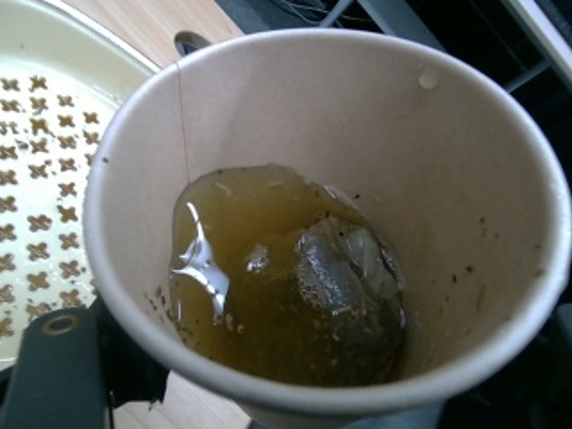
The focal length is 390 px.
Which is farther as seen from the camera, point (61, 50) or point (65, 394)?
point (61, 50)

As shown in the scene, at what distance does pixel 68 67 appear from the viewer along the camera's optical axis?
289 millimetres

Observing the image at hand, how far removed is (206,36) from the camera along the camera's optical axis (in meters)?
0.407

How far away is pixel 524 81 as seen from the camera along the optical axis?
1696 mm

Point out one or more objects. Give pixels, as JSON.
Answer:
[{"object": "soaked tea bag", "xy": [353, 276]}, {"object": "small tan paper cup", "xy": [335, 222]}]

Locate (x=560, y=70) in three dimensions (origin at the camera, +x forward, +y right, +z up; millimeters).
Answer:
(1247, 853, 449)

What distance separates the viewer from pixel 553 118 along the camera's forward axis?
1785 mm

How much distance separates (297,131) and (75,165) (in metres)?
0.210

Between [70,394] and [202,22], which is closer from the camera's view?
[70,394]

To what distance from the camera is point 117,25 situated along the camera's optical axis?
1.111 ft

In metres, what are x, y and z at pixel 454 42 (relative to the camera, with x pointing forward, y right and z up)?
(1.820, 0.775, 0.795)

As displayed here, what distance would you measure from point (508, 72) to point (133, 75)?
194.4 centimetres

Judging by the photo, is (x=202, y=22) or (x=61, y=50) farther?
(x=202, y=22)

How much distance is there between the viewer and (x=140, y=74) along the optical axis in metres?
0.317

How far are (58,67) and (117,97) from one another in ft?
0.151

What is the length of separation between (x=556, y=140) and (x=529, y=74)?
0.358 metres

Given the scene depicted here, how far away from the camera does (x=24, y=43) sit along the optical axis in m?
0.273

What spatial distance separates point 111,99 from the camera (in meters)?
0.300
